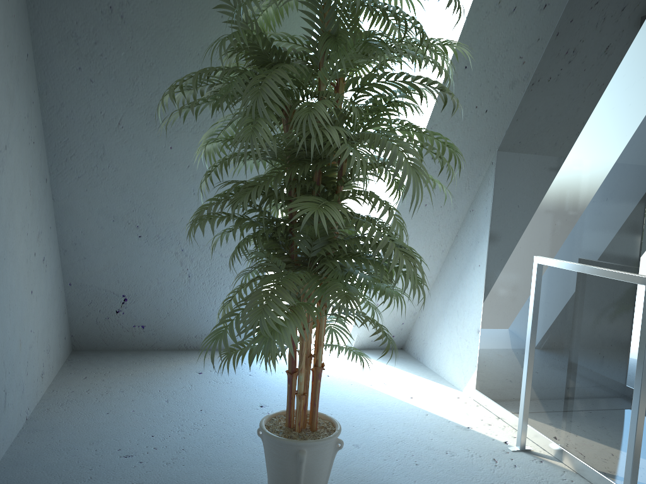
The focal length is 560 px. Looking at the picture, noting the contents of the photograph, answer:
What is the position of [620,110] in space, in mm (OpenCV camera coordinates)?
(1145, -506, 2153)

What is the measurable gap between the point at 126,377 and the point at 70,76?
5.29 feet

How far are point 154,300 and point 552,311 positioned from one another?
219 cm

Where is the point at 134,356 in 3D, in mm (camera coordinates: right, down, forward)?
(-1165, 709, 3462)

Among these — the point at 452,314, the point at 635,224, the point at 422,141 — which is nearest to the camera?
the point at 422,141

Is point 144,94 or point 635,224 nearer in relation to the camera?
point 635,224

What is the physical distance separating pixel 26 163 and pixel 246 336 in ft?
4.53

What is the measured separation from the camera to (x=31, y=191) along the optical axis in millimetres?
2347

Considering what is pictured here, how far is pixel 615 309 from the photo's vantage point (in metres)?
2.13

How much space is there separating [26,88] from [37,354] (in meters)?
1.20

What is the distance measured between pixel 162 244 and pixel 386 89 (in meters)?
1.71

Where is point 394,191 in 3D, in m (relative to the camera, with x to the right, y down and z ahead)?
(0.27, -0.19, 2.11)

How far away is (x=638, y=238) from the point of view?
204cm

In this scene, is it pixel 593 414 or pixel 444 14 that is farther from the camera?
pixel 444 14

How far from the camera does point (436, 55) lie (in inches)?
77.9

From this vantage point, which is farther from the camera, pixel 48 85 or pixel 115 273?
pixel 115 273

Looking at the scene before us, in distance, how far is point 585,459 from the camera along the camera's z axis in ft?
7.37

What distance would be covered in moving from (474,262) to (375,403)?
96 centimetres

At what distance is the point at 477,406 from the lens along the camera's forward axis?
9.77ft

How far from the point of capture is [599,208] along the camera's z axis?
2.23 m

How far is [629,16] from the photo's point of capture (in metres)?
2.13

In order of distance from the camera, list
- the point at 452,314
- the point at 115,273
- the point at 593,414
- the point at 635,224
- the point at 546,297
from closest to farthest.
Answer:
the point at 635,224
the point at 593,414
the point at 546,297
the point at 115,273
the point at 452,314

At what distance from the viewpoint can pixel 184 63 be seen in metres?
2.39
